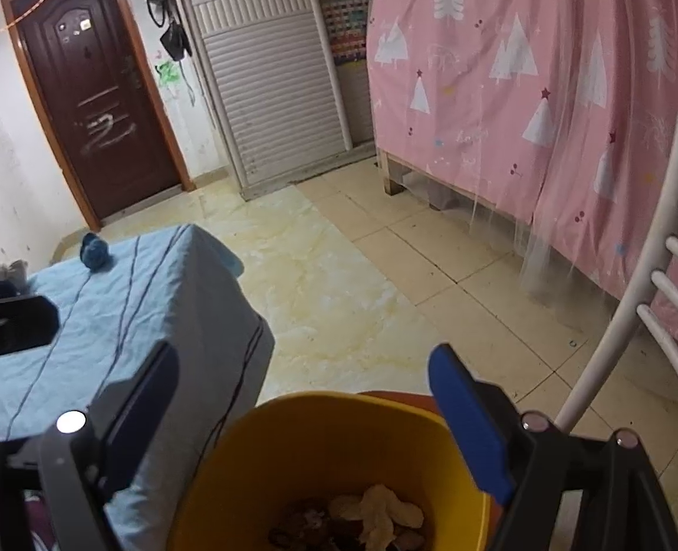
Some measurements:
Give an estimate of the distance between the spot at (151, 84) and the spot at (178, 193). Give it in mm. A rough figure will do.
=> 862 mm.
What is the distance between the camera and the yellow bin near (238, 481) (mm)? A rough figure will do.
=> 276 mm.
Please determine how far apart the spot at (184, 523) and the yellow bin near (238, 481) are. Give it in mm. A rough figure will do.
=> 88 mm.
Which one is more distant from the lens: the spot at (261, 337) or the spot at (184, 523)?
=> The spot at (261, 337).
